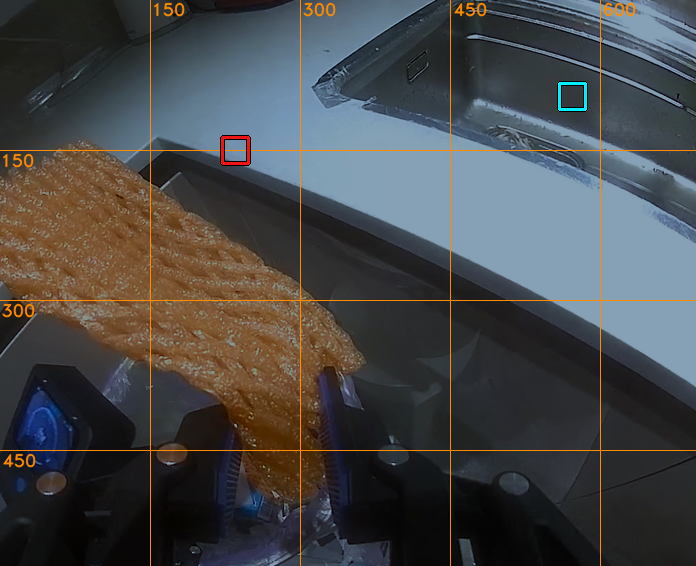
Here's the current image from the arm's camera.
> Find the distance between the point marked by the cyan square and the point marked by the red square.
50.7 cm
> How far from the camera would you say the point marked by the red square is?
28.5 cm
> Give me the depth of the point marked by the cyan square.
48.2 cm
